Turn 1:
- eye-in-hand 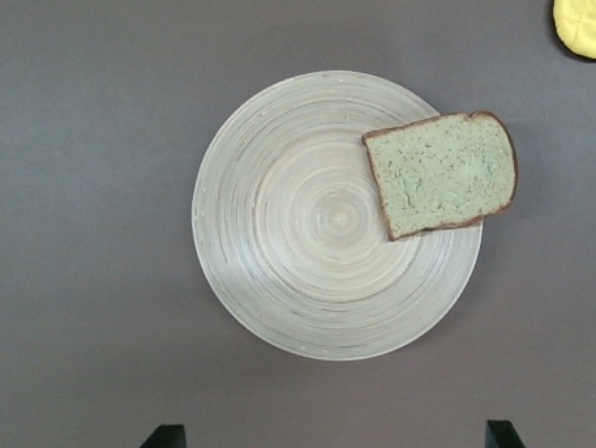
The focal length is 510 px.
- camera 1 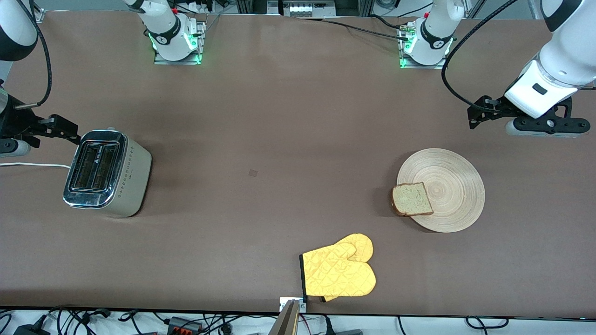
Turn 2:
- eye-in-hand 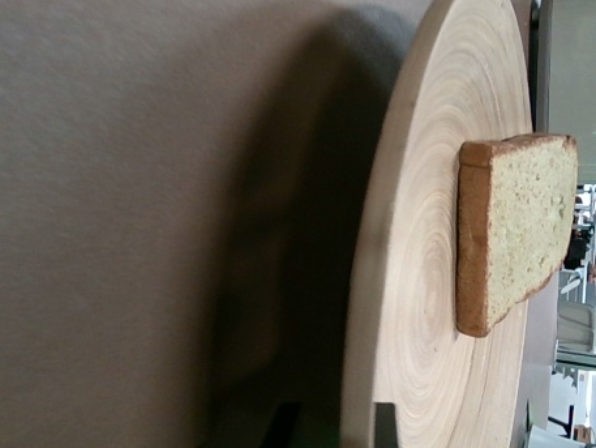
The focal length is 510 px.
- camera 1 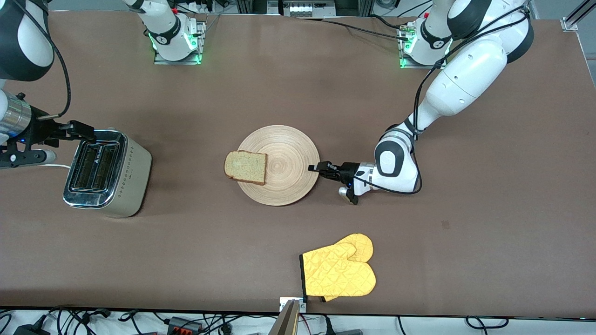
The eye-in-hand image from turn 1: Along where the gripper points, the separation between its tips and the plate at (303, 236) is three hundred ninety-six millimetres.
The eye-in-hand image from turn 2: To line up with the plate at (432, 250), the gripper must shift right.
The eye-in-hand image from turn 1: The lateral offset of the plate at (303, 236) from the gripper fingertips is sixty-four millimetres left.
